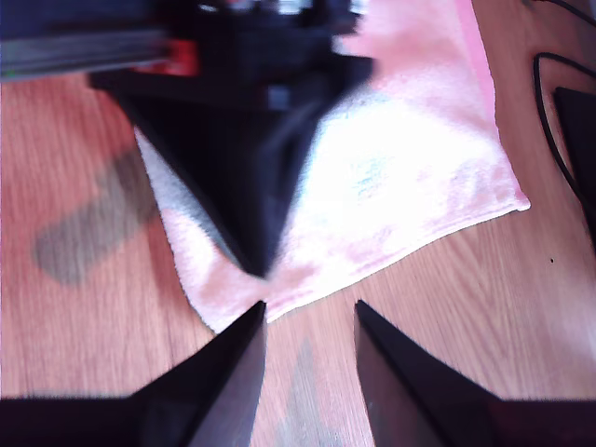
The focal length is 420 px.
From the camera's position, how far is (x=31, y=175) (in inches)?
5.58

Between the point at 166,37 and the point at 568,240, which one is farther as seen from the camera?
the point at 568,240

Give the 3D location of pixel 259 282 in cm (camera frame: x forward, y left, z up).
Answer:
(17.5, 1.9, -2.4)

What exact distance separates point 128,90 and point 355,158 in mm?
126

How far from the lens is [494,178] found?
272 mm

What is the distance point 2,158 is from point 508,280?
0.274 meters

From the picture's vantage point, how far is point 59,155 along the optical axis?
148 millimetres

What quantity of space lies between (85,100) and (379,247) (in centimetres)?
14.6

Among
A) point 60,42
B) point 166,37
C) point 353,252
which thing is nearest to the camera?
point 60,42

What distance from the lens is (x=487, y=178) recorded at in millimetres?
268

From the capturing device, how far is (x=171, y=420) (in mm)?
62

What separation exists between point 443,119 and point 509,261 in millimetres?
104

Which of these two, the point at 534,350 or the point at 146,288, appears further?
the point at 534,350

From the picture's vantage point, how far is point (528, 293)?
28.2 centimetres

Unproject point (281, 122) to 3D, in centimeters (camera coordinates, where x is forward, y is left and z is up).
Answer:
(10.8, 0.6, 2.6)

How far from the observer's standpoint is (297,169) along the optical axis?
0.141 meters

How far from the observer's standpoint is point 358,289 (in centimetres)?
20.6

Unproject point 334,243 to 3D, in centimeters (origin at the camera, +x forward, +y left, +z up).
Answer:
(19.9, -1.4, -0.8)

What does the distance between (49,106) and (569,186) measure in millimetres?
365

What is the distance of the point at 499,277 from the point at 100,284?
23.0 cm

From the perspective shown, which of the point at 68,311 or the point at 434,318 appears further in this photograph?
the point at 434,318

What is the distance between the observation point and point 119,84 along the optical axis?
4.36 inches

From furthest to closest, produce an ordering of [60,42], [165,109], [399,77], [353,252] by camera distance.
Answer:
[399,77], [353,252], [165,109], [60,42]
